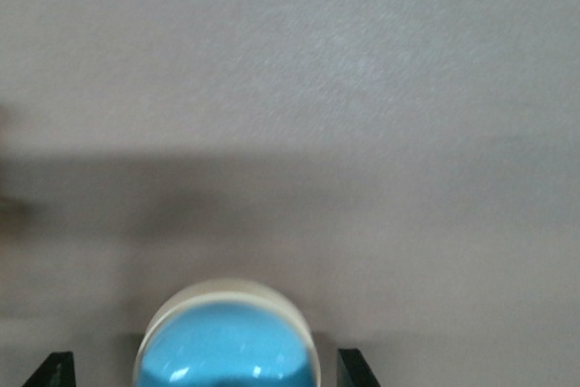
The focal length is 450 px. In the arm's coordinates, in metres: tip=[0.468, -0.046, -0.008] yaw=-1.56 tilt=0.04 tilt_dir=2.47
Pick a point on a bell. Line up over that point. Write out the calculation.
Bell: at (227, 373)
Spot straight below the gripper: (205, 358)
Offset right in the picture ~ 0.009 m
Offset up in the picture ~ 0.014 m (as if seen from straight overhead; perspective puts the point's pixel below the landing spot)
Picture right, in the arm's axes = (cos(yaw), sin(yaw)) = (cos(-1.56), sin(-1.56)) = (0.011, -1.000)
Picture up, in the arm's axes = (-sin(yaw), cos(yaw)) = (1.000, 0.011)
Move = offset right * picture right + offset up * picture up = 0.009 * (0.011, -1.000) + 0.014 * (1.000, 0.011) = (0.014, -0.009) m
Target = tip + move = (0.468, -0.046) + (0.014, -0.009) = (0.482, -0.055) m
Length of the move = sqrt(0.014**2 + (-0.009)**2) = 0.017 m
Lined up to begin with (within 0.02 m)? 0.017 < 0.02, so yes
